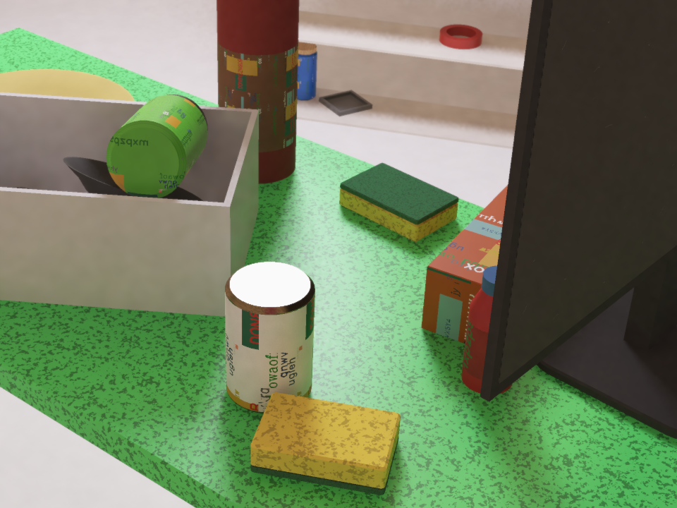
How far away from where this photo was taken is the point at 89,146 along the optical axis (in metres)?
1.26

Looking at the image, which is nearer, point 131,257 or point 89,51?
point 131,257

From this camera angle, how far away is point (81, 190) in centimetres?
129.0

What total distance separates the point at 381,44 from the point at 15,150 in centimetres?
187.6

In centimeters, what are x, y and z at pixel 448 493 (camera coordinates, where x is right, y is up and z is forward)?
(8.7, -18.8, 93.8)

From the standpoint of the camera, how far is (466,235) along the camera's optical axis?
44.62 inches

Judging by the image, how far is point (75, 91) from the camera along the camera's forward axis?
150.6 centimetres

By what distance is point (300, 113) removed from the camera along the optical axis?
10.453 ft

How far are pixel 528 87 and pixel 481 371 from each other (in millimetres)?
376

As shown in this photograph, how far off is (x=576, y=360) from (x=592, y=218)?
0.25 m

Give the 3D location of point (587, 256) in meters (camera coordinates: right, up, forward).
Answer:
(0.182, -0.002, 0.874)

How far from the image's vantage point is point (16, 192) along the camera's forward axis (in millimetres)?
1070

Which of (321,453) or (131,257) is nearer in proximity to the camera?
(321,453)

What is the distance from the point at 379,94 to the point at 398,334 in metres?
2.27

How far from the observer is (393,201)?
126.8 cm

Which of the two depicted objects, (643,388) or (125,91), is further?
(125,91)

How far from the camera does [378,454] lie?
931mm
